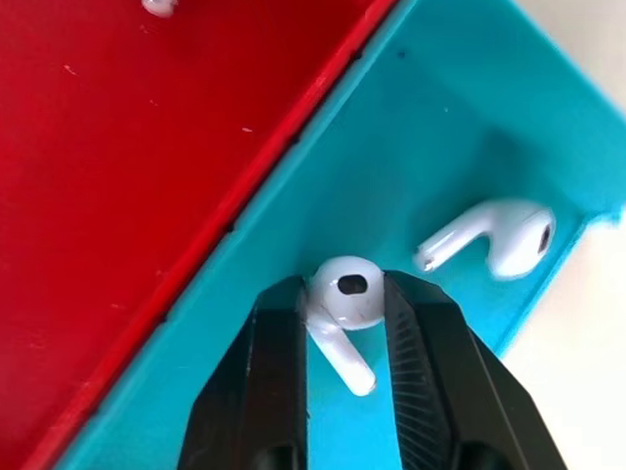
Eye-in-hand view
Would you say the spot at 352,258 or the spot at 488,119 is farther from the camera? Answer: spot at 488,119
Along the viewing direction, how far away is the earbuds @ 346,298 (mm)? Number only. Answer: 98
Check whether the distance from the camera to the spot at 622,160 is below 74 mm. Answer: no
